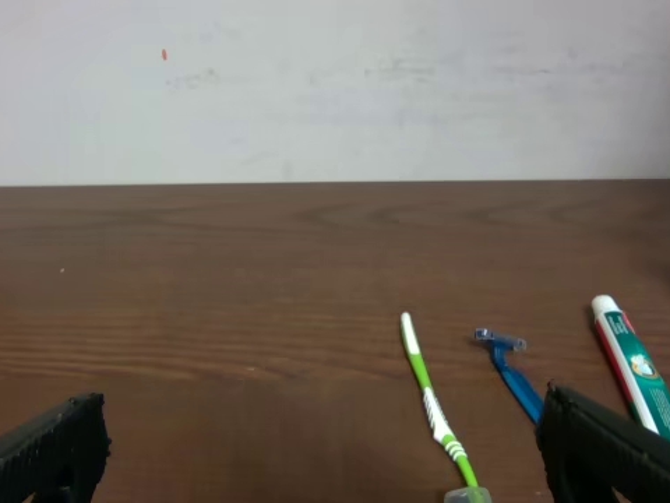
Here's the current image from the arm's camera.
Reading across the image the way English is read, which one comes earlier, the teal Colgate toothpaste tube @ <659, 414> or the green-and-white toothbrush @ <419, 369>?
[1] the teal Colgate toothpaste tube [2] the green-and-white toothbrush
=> [2]
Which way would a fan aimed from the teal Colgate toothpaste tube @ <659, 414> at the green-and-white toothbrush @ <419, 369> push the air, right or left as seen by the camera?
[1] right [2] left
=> [2]
